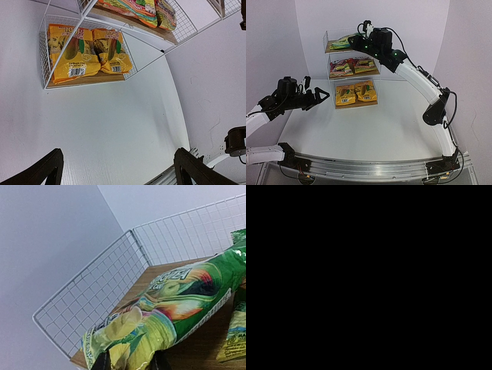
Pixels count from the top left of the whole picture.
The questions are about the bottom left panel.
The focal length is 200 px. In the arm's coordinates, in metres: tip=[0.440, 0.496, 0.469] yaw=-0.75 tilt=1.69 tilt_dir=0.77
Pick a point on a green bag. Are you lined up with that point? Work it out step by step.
Green bag: pixel (169, 305)
Where the gripper would land if lowered vertically: (129, 360)
Offset right in the image ~ 0.030 m
Offset up in the image ~ 0.017 m
Image right, in the arm's axes = (cos(yaw), sin(yaw)) = (cos(-0.75), sin(-0.75)) = (0.732, -0.682)
Image up, in the arm's axes = (-sin(yaw), cos(yaw)) = (0.682, 0.732)
Move = offset right * image right + offset up * image up = 0.030 * (0.732, -0.682) + 0.017 * (0.682, 0.732) = (0.034, -0.008) m
Target = tip + move = (0.440, 0.496) + (0.034, -0.008) = (0.474, 0.488) m
Length of the move = sqrt(0.034**2 + (-0.008)**2) = 0.035 m
Lined up (within 0.02 m)? 0.035 >= 0.02, so no
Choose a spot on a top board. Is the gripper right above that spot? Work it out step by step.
Top board: pixel (205, 369)
Where the gripper would land if lowered vertically: (129, 360)
Offset right in the image ~ 0.032 m
Offset up in the image ~ 0.016 m, ignoring height (the point only appears below the landing spot because of the viewpoint)
Image right, in the arm's axes = (cos(yaw), sin(yaw)) = (cos(-0.75), sin(-0.75)) = (0.732, -0.682)
Image up, in the arm's axes = (-sin(yaw), cos(yaw)) = (0.682, 0.732)
Move = offset right * image right + offset up * image up = 0.032 * (0.732, -0.682) + 0.016 * (0.682, 0.732) = (0.034, -0.010) m
Target = tip + move = (0.440, 0.496) + (0.034, -0.010) = (0.474, 0.486) m
Length of the move = sqrt(0.034**2 + (-0.010)**2) = 0.035 m
Lined up (within 0.02 m)? 0.035 >= 0.02, so no
